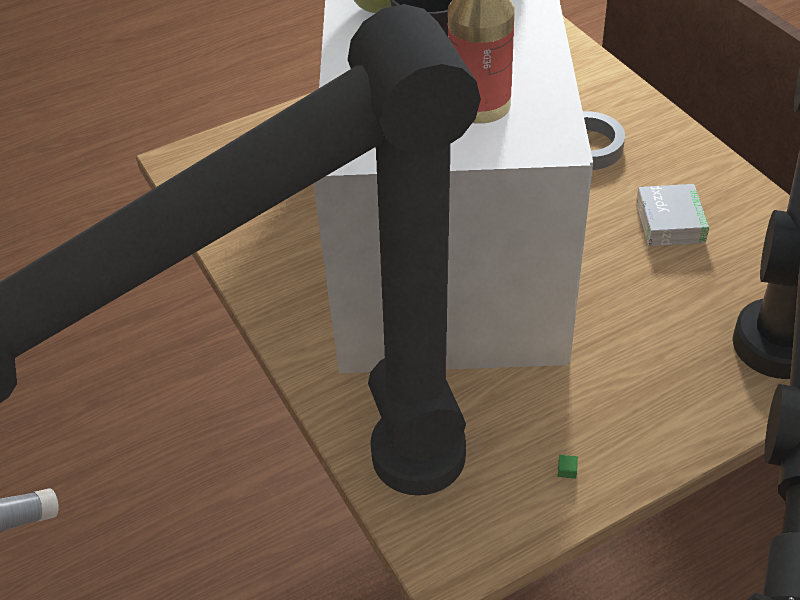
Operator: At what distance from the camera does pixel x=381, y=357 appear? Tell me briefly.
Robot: Depth: 1.25 m.
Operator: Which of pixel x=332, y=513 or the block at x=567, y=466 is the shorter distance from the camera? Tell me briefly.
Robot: Closer: the block at x=567, y=466
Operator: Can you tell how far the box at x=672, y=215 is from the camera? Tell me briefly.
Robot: 1.39 m, roughly.
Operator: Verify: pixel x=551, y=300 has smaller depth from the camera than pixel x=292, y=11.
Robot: yes
